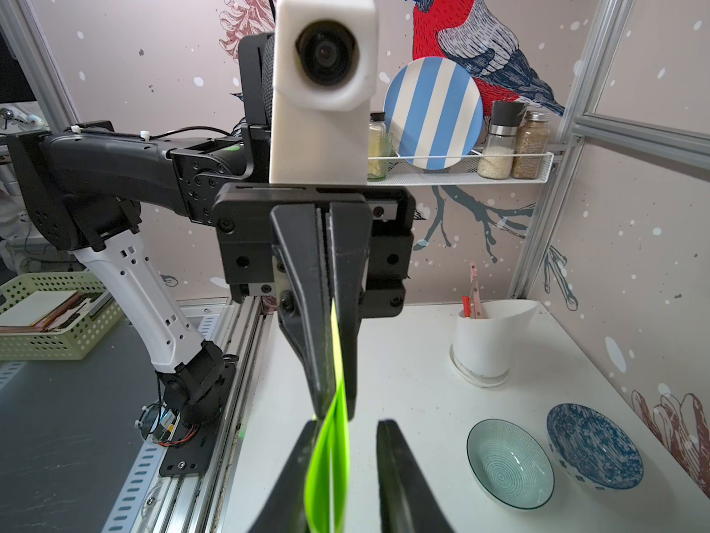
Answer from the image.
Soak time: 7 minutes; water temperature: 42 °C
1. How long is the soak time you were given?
The soak time is 7 minutes.
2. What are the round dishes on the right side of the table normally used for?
Bowls like these are normally used for holding or serving food.
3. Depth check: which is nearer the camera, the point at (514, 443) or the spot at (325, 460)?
the spot at (325, 460)
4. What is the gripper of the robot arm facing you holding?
A thin, bright green item
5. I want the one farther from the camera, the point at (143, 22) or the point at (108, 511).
the point at (143, 22)
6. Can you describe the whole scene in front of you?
A black and white robot arm faces me beside a white tabletop, with its gripper closed on something thin and bright green. Two bowls and a white container stand on the table, and a small shelf behind holds jars and a blue-and-white striped disc. The walls are pinkish with white spots and painted designs, including a bird, and a pale green basket sits off to the left.
